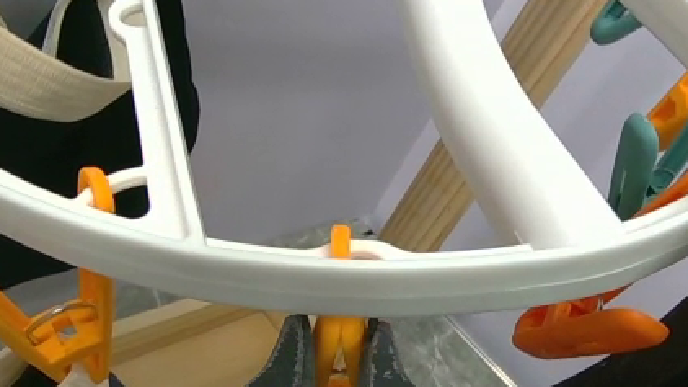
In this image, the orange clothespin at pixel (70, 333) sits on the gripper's left.
